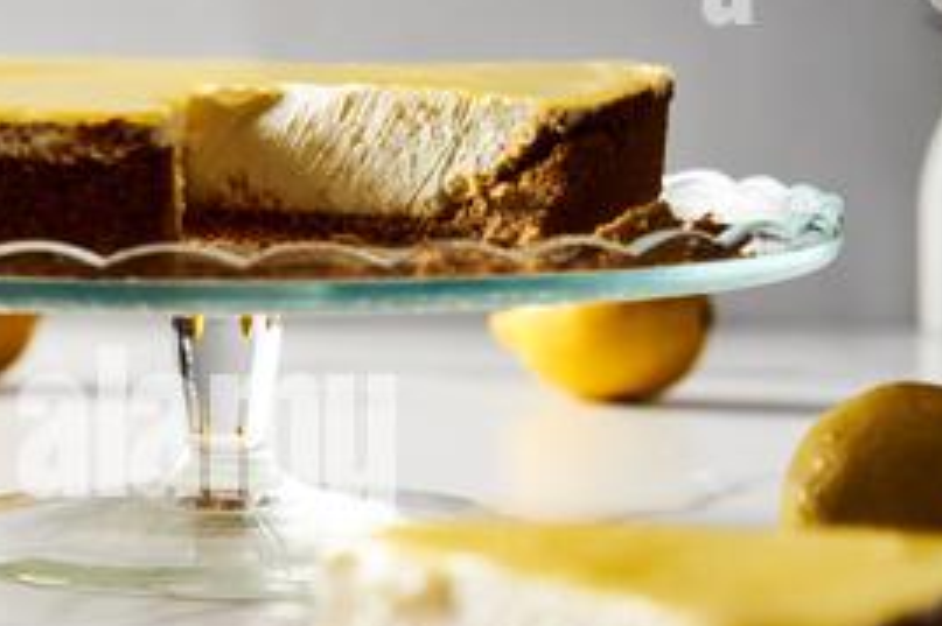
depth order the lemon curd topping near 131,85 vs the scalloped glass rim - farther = the lemon curd topping
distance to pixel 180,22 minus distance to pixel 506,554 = 768 mm
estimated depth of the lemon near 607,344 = 1367 mm
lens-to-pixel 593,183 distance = 1165 mm
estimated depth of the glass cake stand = 1166 mm
